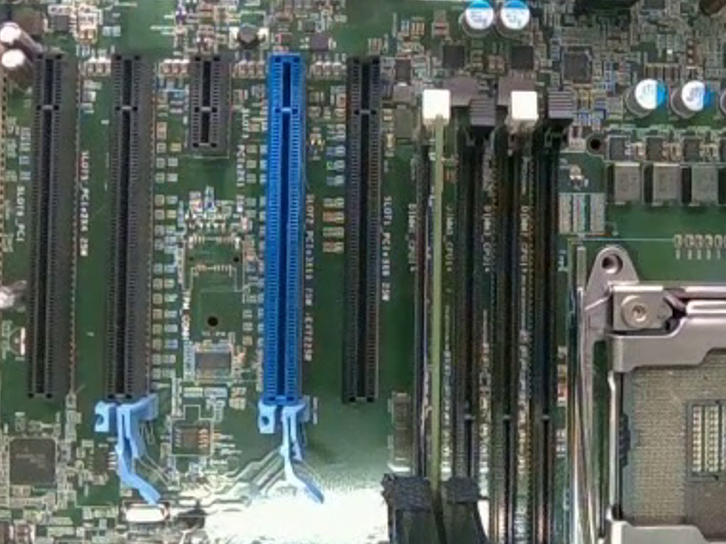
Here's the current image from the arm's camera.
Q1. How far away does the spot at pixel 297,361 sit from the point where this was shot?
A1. The depth is 20.0 cm.

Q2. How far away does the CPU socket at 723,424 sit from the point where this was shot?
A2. The depth is 20.2 cm.

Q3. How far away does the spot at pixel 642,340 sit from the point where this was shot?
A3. The depth is 19.7 cm.

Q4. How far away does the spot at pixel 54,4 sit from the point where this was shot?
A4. The depth is 20.4 cm.

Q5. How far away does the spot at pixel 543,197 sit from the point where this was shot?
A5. The depth is 20.2 cm.

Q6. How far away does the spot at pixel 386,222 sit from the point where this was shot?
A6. The depth is 20.4 cm.

